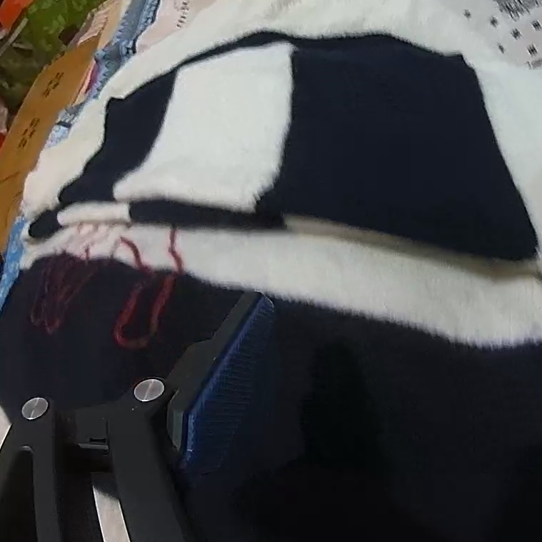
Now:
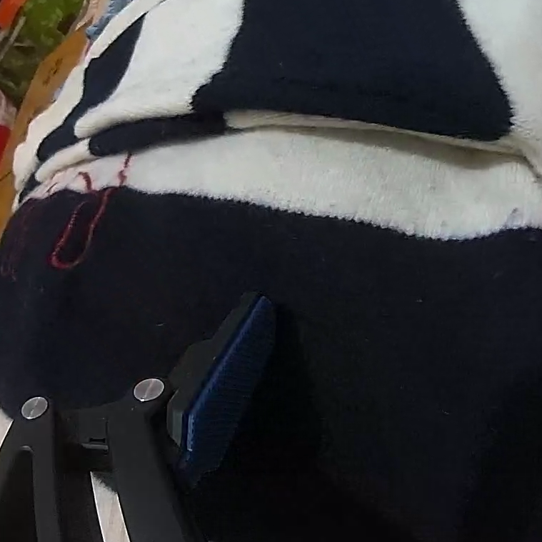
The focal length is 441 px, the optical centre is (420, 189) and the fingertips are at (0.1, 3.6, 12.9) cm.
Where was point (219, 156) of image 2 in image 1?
[279, 253]
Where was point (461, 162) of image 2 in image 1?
[489, 276]
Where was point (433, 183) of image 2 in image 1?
[467, 295]
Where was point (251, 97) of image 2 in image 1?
[308, 205]
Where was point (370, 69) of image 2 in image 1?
[419, 193]
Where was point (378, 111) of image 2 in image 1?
[423, 230]
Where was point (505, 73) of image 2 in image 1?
[533, 206]
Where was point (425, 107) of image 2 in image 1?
[463, 230]
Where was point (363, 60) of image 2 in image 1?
[412, 182]
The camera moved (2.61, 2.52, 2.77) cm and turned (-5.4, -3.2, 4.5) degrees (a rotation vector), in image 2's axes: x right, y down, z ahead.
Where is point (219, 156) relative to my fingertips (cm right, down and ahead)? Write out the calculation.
In image 1: (279, 253)
Lens distortion: too large to triangulate
Estimated depth ≈ 14.3 cm
Right of the camera ≈ -7.0 cm
Down from the camera ≈ -1.2 cm
Offset = (right, down, depth) - fingertips = (-7.0, -1.2, 14.3) - (0.1, 3.6, 12.9) = (-7.1, -4.8, 1.4) cm
Between the fingers? no
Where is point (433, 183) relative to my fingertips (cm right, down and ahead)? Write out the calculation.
In image 1: (467, 295)
Lens distortion: small
With the camera's turn undone = (467, 295) rotated by (5.4, 3.2, -4.5) degrees = (498, 248)
Parallax in x = 498 - 433 = 65 px
Pixels from centre = 498 - 420 = 78 px
Depth = (focal length * move right - pixels from centre * move ahead) / parallax = (441 * 2.61 - 78 * 2.77) / 65 = (1151.01 - 216.06) / 65 = 934.95 / 65 = 14.4 cm
Right of the camera = (x - centre x) * depth / focal length = (433 - 420) * 14.4 / 441 = 0.4 cm
Down from the camera = (y - centre y) * depth / focal length = (183 - 189) * 14.4 / 441 = -0.2 cm
Offset = (right, down, depth) - fingertips = (0.4, -0.2, 14.4) - (0.1, 3.6, 12.9) = (0.3, -3.8, 1.5) cm
Between the fingers? no
